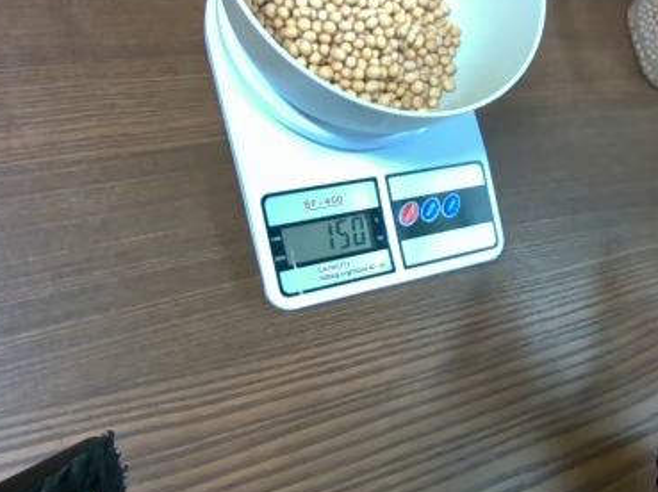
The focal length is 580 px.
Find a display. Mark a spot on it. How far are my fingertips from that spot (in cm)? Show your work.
Where the fingertips would meet: pixel (399, 473), depth ≈ 9.5 cm
Display: pixel (337, 237), depth ≈ 31.8 cm
Forward = object depth - fingertip depth = 31.8 - 9.5 = 22.3 cm
Right of the fingertips ≈ -3.6 cm
Down from the fingertips ≈ -5.0 cm
Straight-line distance = sqrt(forward^2 + right^2 + down^2) = sqrt(22.3^2 + (-3.6)^2 + (-5.0)^2) = 23.1 cm
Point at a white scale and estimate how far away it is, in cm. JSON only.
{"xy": [370, 207], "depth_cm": 32.6}
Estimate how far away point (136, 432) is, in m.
0.279
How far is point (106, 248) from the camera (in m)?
0.287
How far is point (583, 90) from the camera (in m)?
0.434
